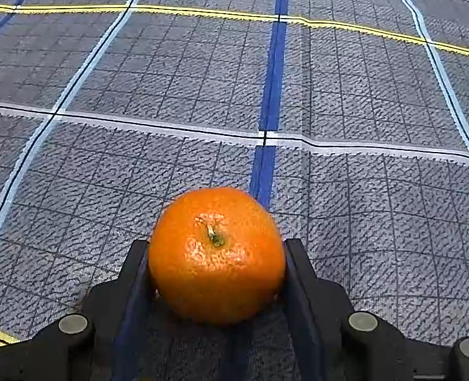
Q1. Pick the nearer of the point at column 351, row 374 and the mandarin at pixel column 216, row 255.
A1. The point at column 351, row 374.

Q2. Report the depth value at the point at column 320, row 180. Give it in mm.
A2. 149 mm.

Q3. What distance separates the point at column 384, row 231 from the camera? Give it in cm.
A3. 13.6 cm.

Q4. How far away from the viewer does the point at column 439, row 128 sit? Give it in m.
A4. 0.170 m.

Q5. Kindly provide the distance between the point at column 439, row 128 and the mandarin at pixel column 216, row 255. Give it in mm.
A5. 137 mm.

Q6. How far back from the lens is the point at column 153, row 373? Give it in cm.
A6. 10.5 cm.

